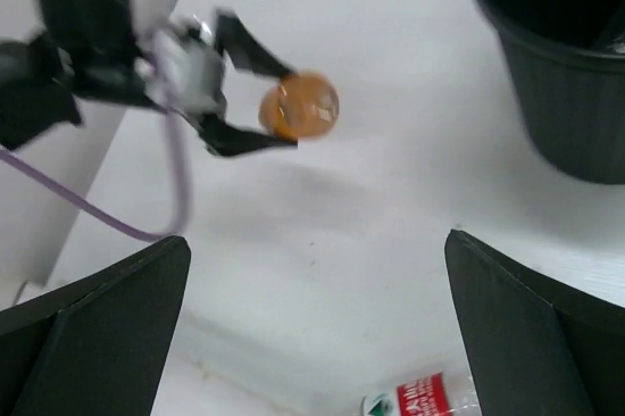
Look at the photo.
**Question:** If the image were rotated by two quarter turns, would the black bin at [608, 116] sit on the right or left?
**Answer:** Left.

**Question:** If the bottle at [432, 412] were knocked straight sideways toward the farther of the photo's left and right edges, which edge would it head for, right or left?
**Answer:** Left.

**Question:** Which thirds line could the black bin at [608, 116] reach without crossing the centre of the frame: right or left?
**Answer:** Right.

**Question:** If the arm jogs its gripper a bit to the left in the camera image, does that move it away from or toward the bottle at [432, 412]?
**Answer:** Away from.

